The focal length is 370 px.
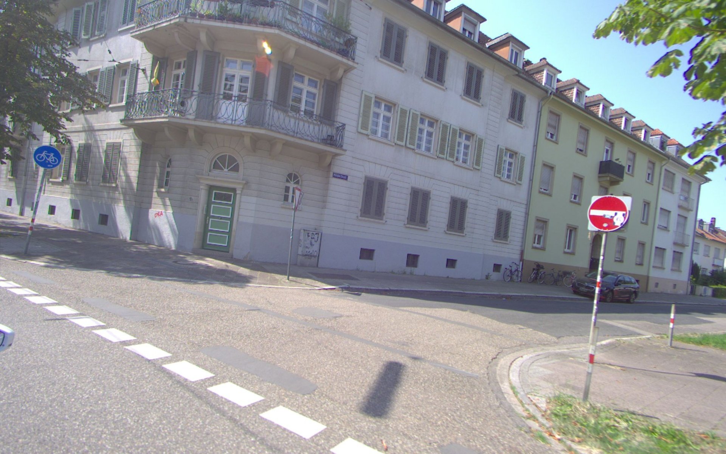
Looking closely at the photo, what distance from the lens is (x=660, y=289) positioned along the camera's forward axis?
32867 millimetres

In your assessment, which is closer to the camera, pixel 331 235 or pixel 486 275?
pixel 331 235

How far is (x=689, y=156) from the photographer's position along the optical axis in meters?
3.87

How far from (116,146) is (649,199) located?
37.0 meters

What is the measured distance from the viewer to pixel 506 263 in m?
21.5

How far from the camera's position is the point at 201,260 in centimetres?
1250

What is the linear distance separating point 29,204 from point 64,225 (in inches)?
204

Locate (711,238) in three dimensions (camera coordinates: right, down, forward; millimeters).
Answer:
(44722, 147, 48137)

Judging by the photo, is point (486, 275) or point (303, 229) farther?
point (486, 275)

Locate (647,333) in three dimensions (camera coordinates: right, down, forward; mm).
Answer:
(8111, 2645, 10689)

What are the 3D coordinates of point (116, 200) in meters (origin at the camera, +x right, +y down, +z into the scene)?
(-10.37, -1.48, 15.59)

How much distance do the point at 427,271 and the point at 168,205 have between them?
1142 cm

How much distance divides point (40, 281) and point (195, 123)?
7237 millimetres

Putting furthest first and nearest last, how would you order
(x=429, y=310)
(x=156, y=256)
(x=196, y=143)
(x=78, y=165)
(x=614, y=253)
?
(x=614, y=253)
(x=78, y=165)
(x=196, y=143)
(x=156, y=256)
(x=429, y=310)

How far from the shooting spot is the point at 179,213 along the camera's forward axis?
13783 mm

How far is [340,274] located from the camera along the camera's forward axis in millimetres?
13894

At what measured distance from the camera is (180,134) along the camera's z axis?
13.6m

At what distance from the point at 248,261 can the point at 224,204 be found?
232cm

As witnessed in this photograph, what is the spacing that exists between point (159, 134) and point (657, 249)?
3839cm

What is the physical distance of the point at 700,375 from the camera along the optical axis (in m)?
6.30

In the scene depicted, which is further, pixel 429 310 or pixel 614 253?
pixel 614 253

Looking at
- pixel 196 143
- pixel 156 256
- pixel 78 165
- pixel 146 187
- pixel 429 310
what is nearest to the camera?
pixel 429 310

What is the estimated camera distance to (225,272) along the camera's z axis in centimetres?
1109
